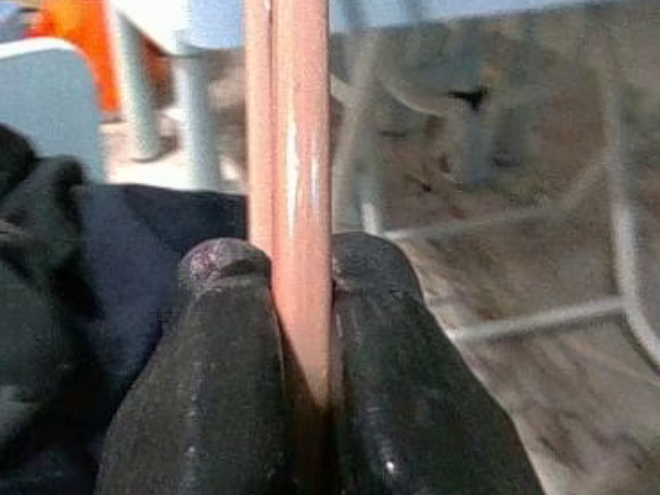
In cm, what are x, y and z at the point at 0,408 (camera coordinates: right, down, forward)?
(-10.8, 5.3, 22.9)

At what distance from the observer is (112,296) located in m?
0.31

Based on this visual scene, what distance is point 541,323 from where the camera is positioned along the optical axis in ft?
3.44

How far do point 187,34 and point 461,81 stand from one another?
0.67 metres

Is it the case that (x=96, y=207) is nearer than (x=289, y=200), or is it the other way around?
(x=289, y=200)

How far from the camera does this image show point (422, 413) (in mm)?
64

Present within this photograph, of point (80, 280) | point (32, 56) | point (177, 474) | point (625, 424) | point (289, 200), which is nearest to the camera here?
point (177, 474)

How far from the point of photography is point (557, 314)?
1.03 m

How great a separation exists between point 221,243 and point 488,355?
3.377 feet

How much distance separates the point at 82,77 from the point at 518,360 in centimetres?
75.6

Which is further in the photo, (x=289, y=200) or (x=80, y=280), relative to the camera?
(x=80, y=280)

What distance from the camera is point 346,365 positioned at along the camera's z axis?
0.07 metres

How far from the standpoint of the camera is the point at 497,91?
95.2 centimetres

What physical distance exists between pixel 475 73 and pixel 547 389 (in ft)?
1.45

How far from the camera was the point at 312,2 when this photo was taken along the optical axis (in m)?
0.09

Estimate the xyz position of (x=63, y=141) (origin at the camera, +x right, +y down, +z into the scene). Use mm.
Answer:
(-220, -87, 572)

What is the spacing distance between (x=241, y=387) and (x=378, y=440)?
0.041 feet

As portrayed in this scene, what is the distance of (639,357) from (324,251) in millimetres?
1105

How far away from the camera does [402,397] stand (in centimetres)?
6.5

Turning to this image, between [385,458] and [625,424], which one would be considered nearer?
[385,458]

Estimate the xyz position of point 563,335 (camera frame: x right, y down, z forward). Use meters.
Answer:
(0.337, 0.128, 1.110)

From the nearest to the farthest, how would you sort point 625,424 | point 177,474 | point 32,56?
point 177,474 < point 32,56 < point 625,424

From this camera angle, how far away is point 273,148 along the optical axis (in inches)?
3.24
